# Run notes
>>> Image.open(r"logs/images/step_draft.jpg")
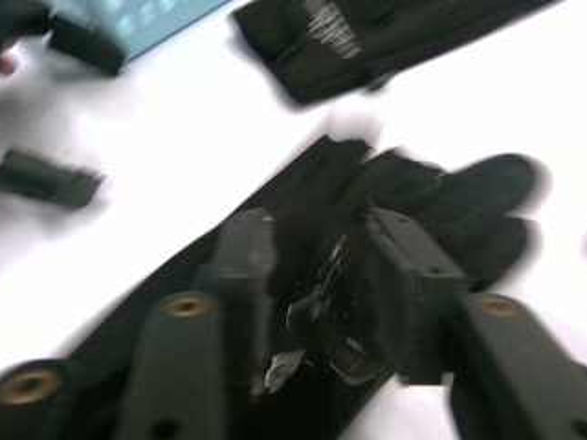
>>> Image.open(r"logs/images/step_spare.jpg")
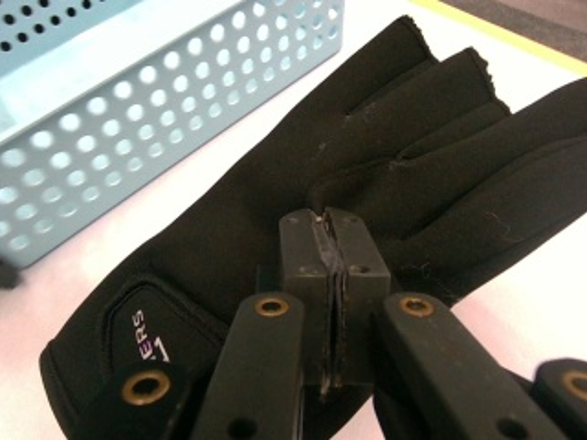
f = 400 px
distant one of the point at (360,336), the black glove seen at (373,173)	the black glove seen at (373,173)
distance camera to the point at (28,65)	0.320 m
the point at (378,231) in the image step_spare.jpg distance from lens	0.119 m
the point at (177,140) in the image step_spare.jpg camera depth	0.245 m
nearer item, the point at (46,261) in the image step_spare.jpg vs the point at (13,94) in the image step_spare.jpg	the point at (46,261) in the image step_spare.jpg
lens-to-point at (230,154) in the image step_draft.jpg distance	0.204 m
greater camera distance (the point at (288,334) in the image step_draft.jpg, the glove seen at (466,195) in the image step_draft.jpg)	the glove seen at (466,195) in the image step_draft.jpg
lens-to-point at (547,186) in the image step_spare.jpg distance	0.100 m
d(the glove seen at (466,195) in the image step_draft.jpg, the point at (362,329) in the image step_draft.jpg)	0.076 m
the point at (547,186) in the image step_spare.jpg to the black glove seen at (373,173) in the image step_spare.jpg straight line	0.046 m
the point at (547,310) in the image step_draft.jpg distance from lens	0.149 m
